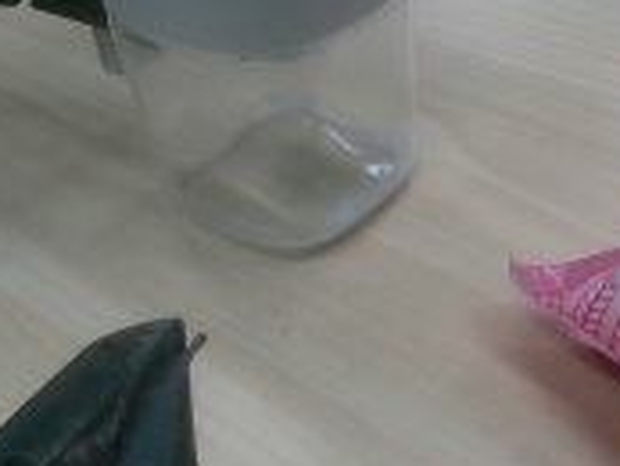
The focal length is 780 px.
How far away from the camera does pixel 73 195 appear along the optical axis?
0.277 m

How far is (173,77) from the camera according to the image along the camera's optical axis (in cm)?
21.4

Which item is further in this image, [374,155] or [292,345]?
[374,155]

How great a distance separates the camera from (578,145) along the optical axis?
26.7cm

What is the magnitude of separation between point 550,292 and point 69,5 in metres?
0.170

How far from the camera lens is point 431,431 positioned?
0.611 feet

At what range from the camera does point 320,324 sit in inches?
8.60

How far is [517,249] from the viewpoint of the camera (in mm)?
232

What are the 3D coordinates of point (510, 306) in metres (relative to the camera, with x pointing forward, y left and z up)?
(0.214, -0.057, -0.021)

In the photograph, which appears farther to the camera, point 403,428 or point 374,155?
point 374,155

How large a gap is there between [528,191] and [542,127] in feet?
0.125

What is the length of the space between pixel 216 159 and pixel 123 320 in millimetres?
53

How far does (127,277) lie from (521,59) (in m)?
0.178

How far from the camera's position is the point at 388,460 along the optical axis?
18.2cm

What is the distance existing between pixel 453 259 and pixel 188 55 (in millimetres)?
93

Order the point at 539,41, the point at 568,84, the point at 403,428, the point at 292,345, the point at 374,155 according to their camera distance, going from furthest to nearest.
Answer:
the point at 539,41
the point at 568,84
the point at 374,155
the point at 292,345
the point at 403,428

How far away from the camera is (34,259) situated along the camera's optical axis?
0.254 m

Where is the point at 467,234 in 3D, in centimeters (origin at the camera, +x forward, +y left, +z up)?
(23.9, -4.9, -0.1)

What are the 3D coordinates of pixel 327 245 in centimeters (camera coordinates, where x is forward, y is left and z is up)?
(24.2, -0.6, -0.4)

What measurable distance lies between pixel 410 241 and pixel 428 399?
6.1 centimetres

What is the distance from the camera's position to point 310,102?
219 mm

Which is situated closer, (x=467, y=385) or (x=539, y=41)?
(x=467, y=385)

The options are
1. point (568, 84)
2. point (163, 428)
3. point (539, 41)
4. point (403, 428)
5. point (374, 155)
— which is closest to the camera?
point (163, 428)
